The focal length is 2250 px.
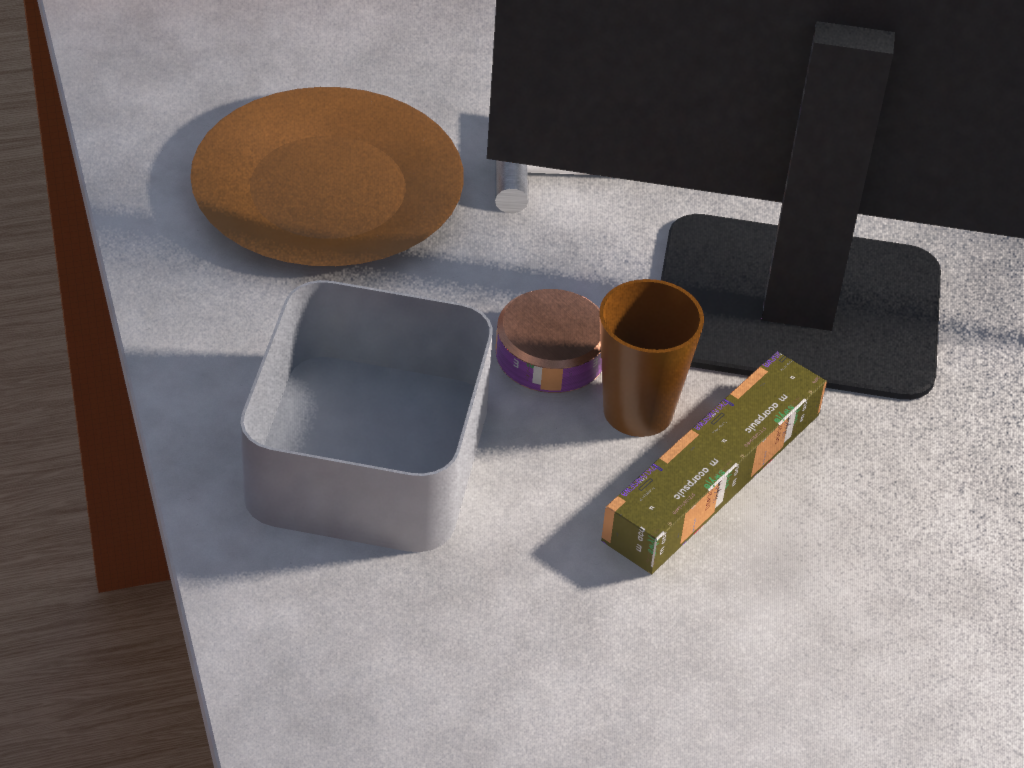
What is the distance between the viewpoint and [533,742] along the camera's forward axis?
1.476 metres

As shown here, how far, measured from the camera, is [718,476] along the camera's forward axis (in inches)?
62.79

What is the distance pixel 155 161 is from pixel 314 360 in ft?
0.877

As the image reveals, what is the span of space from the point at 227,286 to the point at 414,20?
0.376 metres

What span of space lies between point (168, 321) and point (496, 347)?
0.832 feet

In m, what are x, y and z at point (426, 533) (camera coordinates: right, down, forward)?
(-0.060, 0.104, 1.569)

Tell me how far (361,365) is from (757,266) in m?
0.332

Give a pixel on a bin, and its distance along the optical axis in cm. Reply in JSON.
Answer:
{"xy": [367, 411], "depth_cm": 166.9}

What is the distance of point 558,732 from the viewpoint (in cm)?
148.3

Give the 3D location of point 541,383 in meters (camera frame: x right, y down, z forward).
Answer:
(0.022, 0.000, 1.684)

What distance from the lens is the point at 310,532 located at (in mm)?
1588

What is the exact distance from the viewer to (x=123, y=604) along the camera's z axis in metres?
2.681

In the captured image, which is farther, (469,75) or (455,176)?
(469,75)

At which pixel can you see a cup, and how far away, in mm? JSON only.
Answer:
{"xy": [642, 373], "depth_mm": 1610}

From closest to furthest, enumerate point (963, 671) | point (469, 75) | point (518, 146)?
point (963, 671), point (518, 146), point (469, 75)

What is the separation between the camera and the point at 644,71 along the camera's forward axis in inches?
64.13

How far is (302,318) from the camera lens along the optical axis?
5.472ft

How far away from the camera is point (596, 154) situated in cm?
169.2

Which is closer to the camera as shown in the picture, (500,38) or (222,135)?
(500,38)
